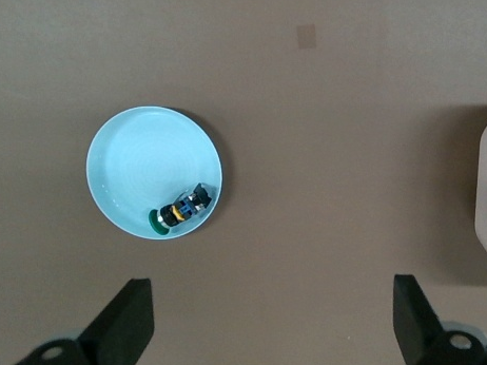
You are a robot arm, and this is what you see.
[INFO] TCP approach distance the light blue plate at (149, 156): 39.7cm
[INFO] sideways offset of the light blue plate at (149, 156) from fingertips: 20.0cm to the left
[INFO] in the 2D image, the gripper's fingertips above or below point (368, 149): below
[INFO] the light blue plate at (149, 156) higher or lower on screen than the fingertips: higher
